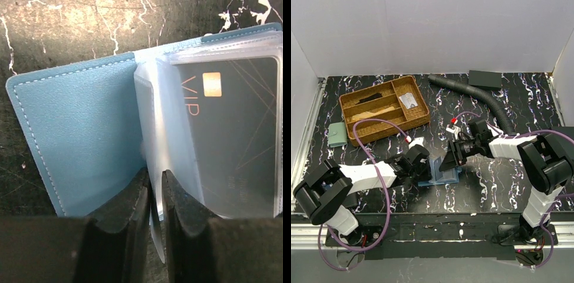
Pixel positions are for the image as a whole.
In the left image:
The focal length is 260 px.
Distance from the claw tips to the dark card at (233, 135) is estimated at 50 millimetres.
